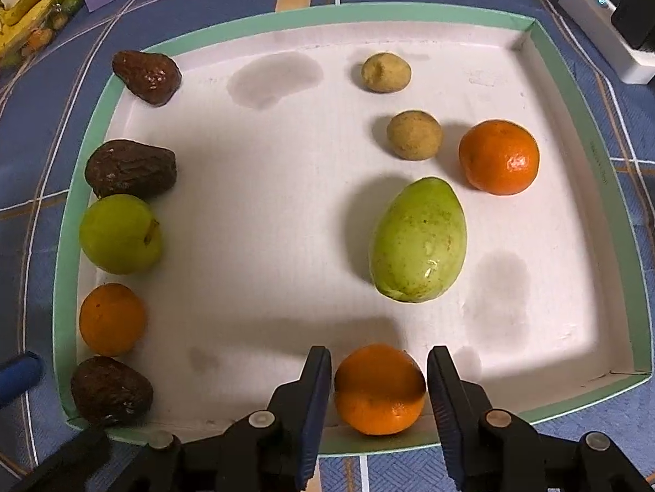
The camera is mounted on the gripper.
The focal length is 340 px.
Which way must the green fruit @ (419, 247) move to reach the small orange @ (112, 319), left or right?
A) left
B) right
A
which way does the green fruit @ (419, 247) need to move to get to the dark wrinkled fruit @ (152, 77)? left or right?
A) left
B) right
A
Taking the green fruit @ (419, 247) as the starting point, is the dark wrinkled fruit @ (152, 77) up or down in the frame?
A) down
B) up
B
